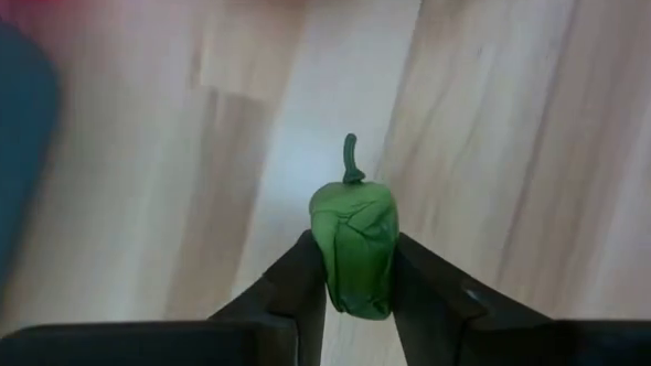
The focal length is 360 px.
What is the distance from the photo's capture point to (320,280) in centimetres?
8.2

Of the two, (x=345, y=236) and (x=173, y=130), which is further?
(x=173, y=130)

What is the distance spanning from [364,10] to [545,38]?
70mm

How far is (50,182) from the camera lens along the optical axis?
0.154 m

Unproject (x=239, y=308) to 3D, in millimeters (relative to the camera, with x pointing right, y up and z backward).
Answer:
(-15, -22, -62)

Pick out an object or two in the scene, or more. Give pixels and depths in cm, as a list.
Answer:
- green pepper (352, 248): 9.0 cm

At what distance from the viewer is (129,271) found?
15.5cm

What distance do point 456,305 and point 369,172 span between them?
3.32 inches

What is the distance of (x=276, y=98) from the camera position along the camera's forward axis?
0.484 feet

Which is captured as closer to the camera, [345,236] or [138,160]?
[345,236]

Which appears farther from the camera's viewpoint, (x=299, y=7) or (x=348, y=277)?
(x=299, y=7)

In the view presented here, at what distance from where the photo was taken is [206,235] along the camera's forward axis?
15.1cm

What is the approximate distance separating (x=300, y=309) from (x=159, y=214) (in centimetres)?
11.4

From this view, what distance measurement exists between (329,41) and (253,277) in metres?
0.102

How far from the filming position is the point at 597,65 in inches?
5.23

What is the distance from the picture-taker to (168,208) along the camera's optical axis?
0.153m

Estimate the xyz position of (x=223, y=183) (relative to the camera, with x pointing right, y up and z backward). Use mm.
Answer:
(-43, 0, -150)

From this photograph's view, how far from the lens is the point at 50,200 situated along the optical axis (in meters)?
0.157
